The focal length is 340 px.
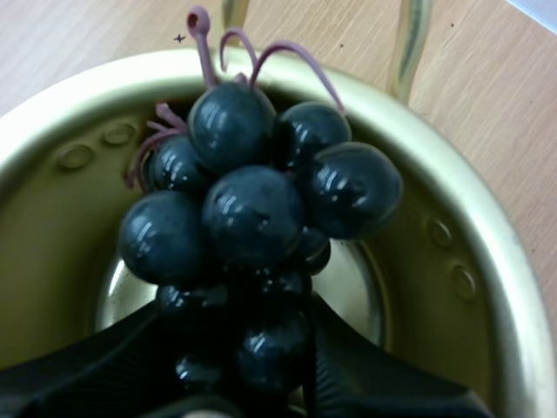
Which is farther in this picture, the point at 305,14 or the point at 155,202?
the point at 305,14

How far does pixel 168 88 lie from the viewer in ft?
0.31

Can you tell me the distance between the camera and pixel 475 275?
8.3cm

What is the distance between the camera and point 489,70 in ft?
0.53

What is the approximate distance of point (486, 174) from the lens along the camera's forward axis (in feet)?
0.51

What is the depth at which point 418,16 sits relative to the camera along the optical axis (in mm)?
165

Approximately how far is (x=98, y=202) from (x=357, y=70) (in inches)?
5.05

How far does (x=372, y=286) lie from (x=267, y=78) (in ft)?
0.31

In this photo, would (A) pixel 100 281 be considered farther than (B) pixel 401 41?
No

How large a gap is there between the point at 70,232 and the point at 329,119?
0.327 feet

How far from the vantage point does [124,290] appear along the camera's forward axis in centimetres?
14.6

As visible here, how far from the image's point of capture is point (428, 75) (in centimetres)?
16.2

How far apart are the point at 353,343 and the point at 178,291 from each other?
0.04m

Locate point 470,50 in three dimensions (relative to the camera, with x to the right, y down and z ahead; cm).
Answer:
(9.3, -7.9, 16.3)

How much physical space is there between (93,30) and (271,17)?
0.09m

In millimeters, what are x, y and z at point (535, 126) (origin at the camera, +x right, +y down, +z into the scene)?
(121, -41, 158)

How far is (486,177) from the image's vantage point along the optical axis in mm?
155

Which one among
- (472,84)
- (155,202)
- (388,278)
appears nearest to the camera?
(155,202)

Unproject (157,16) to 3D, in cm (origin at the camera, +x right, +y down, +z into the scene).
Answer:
(-6.2, -9.9, 16.8)

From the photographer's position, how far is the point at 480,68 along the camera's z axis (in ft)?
0.53

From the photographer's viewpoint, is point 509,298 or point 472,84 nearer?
point 509,298

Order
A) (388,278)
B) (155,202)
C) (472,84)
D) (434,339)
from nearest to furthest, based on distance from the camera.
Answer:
(155,202), (434,339), (388,278), (472,84)

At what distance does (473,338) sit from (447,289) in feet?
0.05
